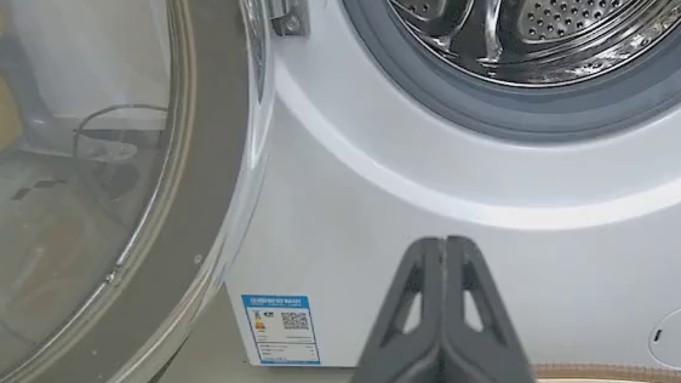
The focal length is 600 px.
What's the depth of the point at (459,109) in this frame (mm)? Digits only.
493
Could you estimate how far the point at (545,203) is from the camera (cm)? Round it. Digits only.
52
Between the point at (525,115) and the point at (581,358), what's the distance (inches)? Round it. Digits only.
12
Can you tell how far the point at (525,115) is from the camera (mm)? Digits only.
486
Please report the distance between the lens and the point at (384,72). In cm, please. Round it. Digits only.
49
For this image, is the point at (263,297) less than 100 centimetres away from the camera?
Yes.
